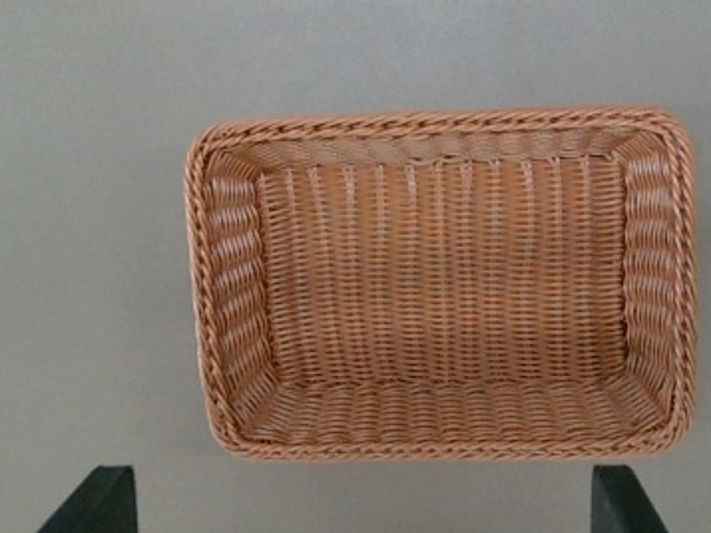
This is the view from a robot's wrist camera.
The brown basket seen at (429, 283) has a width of 9.3 inches.
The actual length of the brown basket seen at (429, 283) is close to 13.2 inches.
